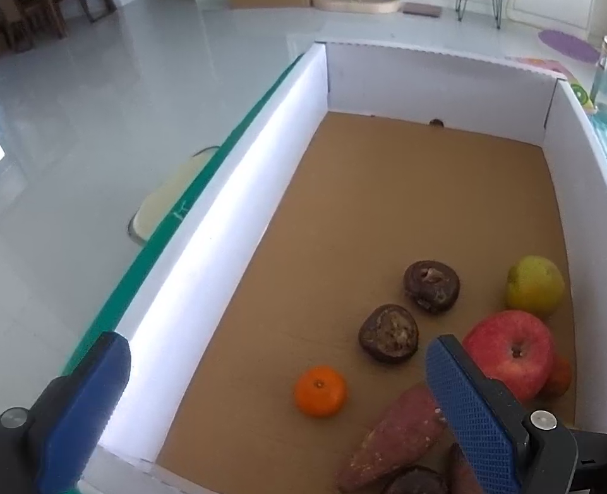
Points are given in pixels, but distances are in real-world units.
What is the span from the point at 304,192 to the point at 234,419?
0.743 feet

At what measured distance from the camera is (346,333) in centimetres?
28.8

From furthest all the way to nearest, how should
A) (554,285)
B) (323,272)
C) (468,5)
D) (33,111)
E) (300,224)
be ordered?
(468,5) > (33,111) > (300,224) > (323,272) > (554,285)

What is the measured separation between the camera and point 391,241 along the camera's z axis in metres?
0.341

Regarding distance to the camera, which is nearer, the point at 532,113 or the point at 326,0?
the point at 532,113

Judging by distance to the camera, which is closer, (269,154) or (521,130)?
(269,154)

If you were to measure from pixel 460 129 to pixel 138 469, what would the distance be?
1.545 ft

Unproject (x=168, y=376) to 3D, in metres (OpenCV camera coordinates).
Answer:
(-0.085, 0.084, 0.230)

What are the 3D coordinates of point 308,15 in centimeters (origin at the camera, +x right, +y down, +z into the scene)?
(5.7, -153.3, 227.3)

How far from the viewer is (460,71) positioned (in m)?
0.389

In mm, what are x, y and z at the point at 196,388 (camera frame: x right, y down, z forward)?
(-76, 104, 263)

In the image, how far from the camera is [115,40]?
2.450 metres

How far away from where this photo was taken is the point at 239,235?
0.984 feet

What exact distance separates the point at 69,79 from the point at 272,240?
2567 millimetres

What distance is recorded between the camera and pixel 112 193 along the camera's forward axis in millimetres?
1320

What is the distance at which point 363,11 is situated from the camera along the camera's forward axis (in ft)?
7.218

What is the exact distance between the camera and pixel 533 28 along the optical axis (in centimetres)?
205.2

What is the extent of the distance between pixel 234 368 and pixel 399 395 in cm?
12.0

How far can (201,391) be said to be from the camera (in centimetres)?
26.2

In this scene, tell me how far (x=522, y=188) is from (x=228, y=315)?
1.072ft

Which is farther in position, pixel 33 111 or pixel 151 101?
pixel 33 111

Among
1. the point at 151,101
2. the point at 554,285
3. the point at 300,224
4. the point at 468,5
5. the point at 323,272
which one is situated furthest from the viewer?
the point at 468,5

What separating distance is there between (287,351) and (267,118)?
0.187 metres
